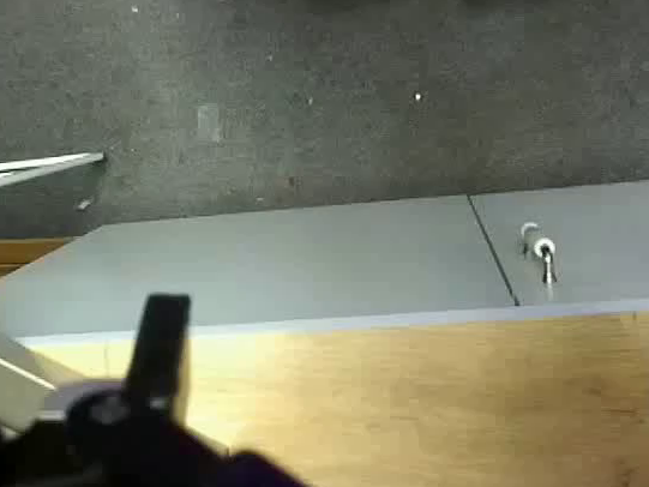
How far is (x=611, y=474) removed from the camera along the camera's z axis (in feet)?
2.219

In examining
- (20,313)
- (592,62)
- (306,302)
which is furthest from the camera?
(592,62)

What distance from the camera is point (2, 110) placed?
1.919 m

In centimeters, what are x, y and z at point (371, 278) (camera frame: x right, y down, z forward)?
(4.7, 3.7, 92.6)

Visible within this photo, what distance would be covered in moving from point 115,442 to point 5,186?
6.519ft

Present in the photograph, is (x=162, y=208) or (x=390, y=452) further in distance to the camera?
(x=162, y=208)

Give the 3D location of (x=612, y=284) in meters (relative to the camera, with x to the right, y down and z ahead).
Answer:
(0.245, 0.036, 0.784)

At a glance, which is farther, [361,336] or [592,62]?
[592,62]

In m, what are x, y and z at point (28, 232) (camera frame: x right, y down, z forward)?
(-0.681, -0.026, 1.967)

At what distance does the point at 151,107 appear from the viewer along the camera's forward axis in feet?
6.139

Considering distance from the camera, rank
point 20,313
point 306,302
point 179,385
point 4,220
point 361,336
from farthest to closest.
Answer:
point 4,220
point 20,313
point 306,302
point 361,336
point 179,385

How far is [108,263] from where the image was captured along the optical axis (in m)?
1.281

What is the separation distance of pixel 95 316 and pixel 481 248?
0.473 metres

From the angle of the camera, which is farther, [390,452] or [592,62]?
[592,62]

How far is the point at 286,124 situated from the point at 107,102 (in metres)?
0.398

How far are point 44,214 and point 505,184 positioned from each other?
1005 millimetres

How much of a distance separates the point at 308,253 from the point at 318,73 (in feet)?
2.442

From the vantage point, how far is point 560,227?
1161 mm

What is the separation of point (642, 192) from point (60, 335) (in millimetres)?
988

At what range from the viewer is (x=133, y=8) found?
1.841 m

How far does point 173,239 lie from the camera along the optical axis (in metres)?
1.485

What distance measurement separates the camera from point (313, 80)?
1812 mm

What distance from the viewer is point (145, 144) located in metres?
1.886
